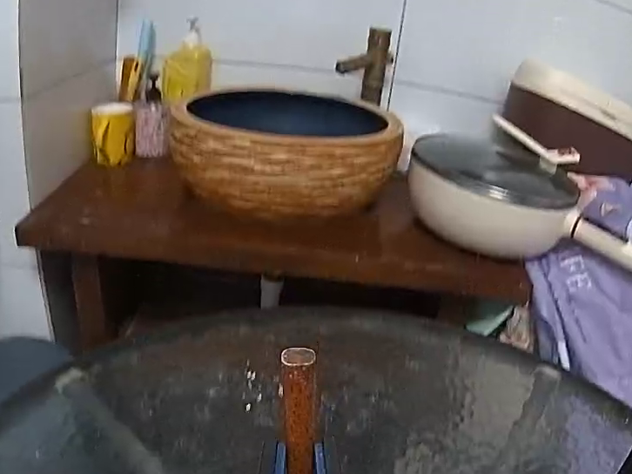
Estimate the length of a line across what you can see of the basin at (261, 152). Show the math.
True span ≈ 34.3 cm
Opposite edges: (170, 140), (393, 170)
Apparent span = √((393 - 170)² + (170 - 140)²) = 225 px
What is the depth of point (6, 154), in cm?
72.9
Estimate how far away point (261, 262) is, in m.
0.747
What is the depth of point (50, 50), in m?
0.725
